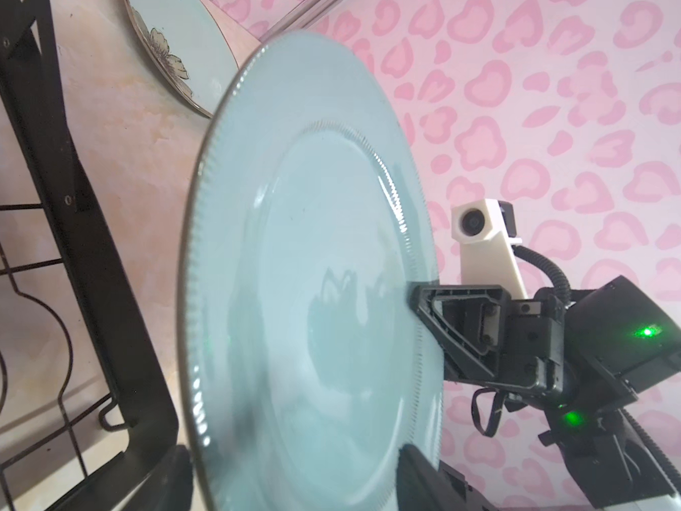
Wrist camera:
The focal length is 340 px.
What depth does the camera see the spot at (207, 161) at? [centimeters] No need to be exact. 8
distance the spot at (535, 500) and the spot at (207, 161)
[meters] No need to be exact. 0.85
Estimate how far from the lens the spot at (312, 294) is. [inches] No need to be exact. 5
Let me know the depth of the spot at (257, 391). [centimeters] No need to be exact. 10
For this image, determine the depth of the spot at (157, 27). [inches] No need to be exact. 16
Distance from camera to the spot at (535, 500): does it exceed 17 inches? yes
